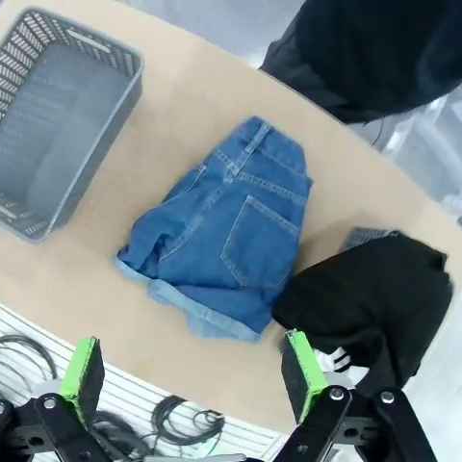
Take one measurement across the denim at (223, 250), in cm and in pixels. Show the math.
Actual span ≈ 31.0 cm
Edges: (175, 306), (304, 156)
Span in the image = √((304 − 175)² + (306 − 156)²) = 198 px
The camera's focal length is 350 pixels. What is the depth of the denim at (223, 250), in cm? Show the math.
Distance = focal length × actual span / span in the image = 350 × 31.0 / 198 = 54.8 cm
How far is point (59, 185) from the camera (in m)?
0.57
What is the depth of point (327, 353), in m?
0.50
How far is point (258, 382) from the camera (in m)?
0.64
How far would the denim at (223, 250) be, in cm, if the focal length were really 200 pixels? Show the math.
Distance = focal length × actual span / span in the image = 200 × 31.0 / 198 = 31.3 cm
